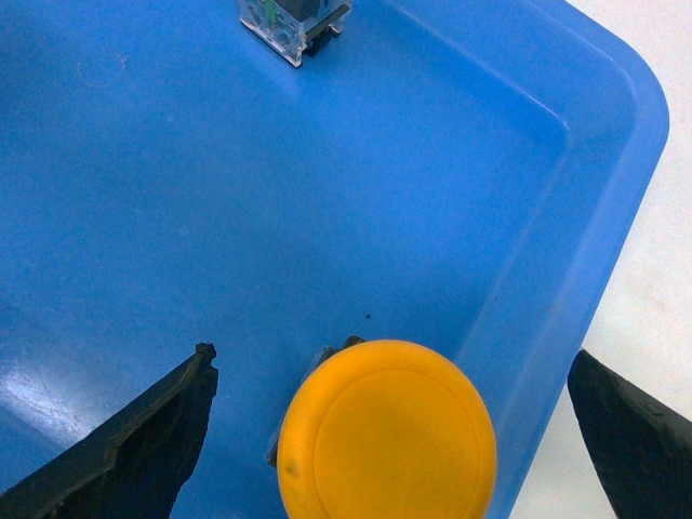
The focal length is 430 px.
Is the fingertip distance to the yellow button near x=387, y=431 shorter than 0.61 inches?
No.
